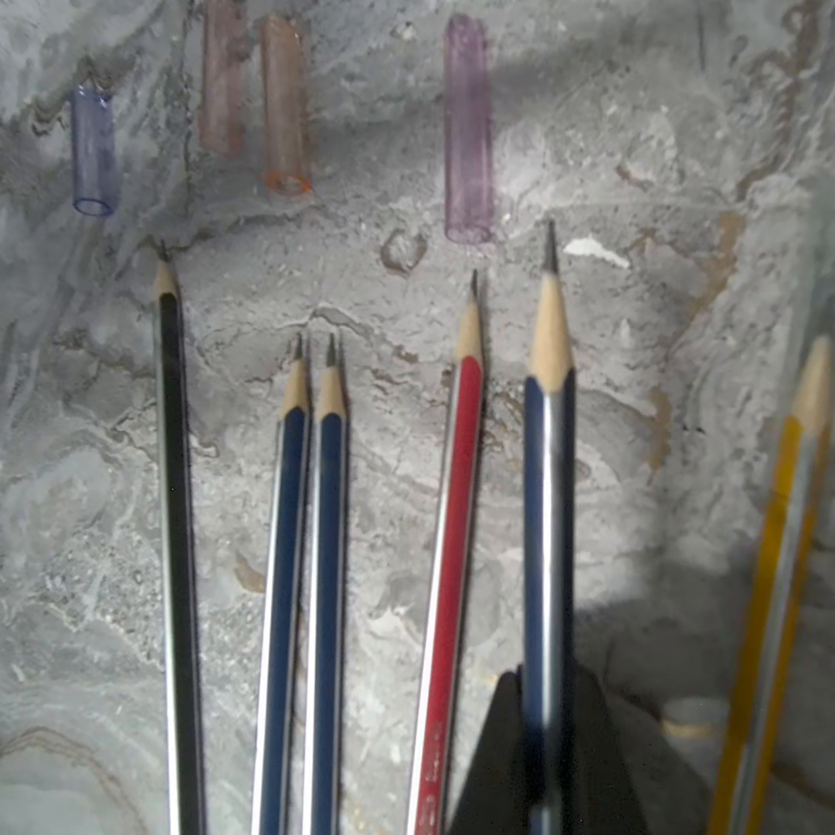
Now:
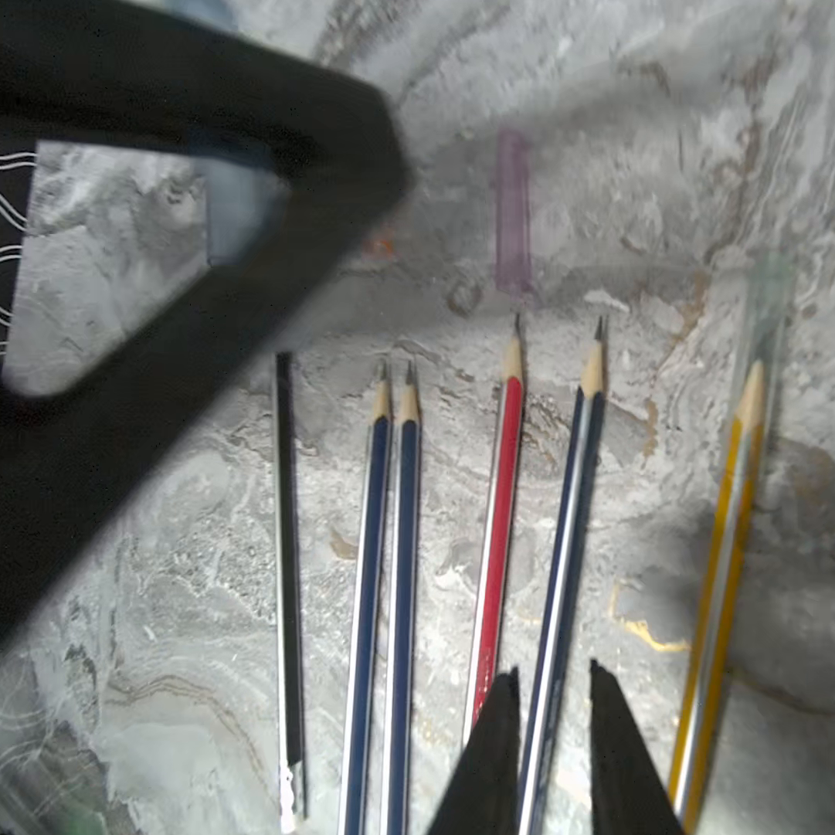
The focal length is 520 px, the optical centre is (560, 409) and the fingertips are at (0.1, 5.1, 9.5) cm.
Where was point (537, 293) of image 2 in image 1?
[502, 244]
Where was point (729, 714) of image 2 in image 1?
[775, 830]
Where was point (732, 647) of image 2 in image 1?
[781, 740]
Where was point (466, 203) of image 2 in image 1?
[405, 124]
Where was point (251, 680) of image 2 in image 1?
[139, 740]
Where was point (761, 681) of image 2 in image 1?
[821, 787]
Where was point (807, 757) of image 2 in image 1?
out of view
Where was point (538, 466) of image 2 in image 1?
[504, 477]
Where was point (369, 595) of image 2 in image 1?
[282, 640]
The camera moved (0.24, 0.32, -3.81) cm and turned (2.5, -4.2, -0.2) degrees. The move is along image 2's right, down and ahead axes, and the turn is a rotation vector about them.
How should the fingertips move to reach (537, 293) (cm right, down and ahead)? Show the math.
Match in image 1: (502, 244)
Lens distortion: small
Without the rotation = (502, 244) rotated by (-2.5, 4.2, 0.2) degrees = (541, 269)
Parallax in y = 269 − 293 = -24 px
Pixels from centre = 269 − 409 = -140 px
Depth = (focal length × move down − pixels from centre × move ahead) ÷ parallax = (520 × 0.32 − (-140) × (-3.81)) ÷ (-24) = (166.4 − 533.4) ÷ (-24) = -367 ÷ (-24) = 15.3 cm
Right of the camera ≈ -0.7 cm
Down from the camera ≈ -3.2 cm
Offset = (right, down, depth) − fingertips = (-0.7, -3.2, 15.3) − (0.1, 5.1, 9.5) = (-0.8, -8.3, 5.8) cm
Between the fingers? no
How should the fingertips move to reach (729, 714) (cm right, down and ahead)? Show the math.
Match in image 1: (775, 830)
Lens distortion: small
Without the rotation = (775, 830) rotated by (-2.5, 4.2, 0.2) degrees = (829, 886)
Parallax in y = 886 − 714 = 172 px
Pixels from centre = 886 − 409 = 477 px
Depth = (focal length × move down − pixels from centre × move ahead) ÷ parallax = (520 × 0.32 − 477 × (-3.81)) ÷ 172 = (166.4 − (-1817.37)) ÷ 172 = 1983.77 ÷ 172 = 11.5 cm
Right of the camera ≈ 3.8 cm
Down from the camera ≈ 6.3 cm
Offset = (right, down, depth) − fingertips = (3.8, 6.3, 11.5) − (0.1, 5.1, 9.5) = (3.7, 1.2, 2.0) cm
Between the fingers? no
